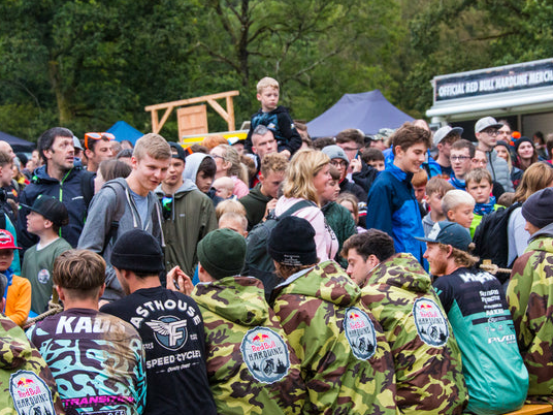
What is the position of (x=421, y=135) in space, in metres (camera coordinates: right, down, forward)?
(1.20, -0.59, 6.13)

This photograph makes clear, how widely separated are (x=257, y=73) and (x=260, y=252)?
97.1 ft

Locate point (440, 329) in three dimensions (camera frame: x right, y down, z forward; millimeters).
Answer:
(1048, 784, 4768)

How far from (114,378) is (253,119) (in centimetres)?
508

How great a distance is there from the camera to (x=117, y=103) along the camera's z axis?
30049 millimetres

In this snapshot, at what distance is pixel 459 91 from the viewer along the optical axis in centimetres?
1763

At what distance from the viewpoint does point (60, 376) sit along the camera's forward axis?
3590 mm

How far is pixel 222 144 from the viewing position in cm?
843

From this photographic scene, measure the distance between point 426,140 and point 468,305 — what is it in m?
1.70

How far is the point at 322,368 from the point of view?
4300 mm

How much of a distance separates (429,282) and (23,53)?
26523 mm

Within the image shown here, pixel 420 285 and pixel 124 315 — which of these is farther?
pixel 420 285

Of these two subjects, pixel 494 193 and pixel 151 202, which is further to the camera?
pixel 494 193

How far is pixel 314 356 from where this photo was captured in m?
4.30

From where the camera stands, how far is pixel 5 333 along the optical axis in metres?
3.43

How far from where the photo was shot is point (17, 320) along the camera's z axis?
4.80 m

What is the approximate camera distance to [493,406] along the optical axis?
4854mm

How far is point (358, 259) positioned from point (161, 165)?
60.1 inches

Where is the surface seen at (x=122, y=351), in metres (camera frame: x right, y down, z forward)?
(-0.75, 0.70, 3.65)

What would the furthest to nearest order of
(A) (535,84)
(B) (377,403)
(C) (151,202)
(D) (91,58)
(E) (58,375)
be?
1. (D) (91,58)
2. (A) (535,84)
3. (C) (151,202)
4. (B) (377,403)
5. (E) (58,375)

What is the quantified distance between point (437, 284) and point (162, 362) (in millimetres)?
2114

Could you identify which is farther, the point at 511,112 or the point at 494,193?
the point at 511,112

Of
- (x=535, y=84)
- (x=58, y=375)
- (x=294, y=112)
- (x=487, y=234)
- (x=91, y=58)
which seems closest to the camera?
(x=58, y=375)
